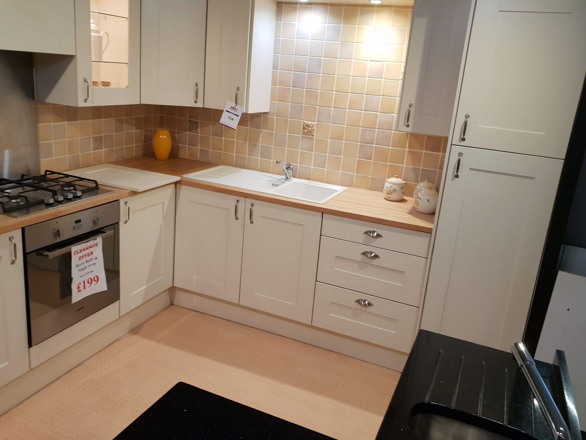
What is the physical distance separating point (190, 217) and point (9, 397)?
1.36 meters

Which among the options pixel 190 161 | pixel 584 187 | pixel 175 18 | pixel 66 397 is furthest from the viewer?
pixel 190 161

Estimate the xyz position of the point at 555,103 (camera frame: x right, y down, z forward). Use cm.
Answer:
(116, -51, 216)

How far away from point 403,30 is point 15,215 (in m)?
2.27

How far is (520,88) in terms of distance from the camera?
86.5 inches

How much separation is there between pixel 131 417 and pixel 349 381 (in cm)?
114

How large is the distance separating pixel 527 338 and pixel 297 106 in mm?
1932

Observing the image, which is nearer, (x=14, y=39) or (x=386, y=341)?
(x=14, y=39)

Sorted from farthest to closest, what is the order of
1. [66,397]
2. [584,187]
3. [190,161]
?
[190,161], [66,397], [584,187]

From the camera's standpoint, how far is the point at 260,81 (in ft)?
10.2

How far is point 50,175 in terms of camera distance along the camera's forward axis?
276 centimetres

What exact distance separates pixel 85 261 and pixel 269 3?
1864 mm

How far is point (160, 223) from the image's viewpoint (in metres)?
2.99

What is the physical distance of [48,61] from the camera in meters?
2.53

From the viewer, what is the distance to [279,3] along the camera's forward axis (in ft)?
10.2

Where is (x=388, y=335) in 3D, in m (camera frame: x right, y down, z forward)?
(0.54, 0.65, 2.76)

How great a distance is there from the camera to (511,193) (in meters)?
2.31

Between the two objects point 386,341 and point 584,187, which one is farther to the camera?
point 386,341

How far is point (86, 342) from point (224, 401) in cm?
183

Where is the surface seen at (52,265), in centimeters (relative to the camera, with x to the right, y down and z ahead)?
(-111, 21, 226)

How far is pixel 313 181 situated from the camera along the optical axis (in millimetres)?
3270

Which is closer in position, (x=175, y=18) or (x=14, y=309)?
(x=14, y=309)

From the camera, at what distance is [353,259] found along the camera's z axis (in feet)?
8.97
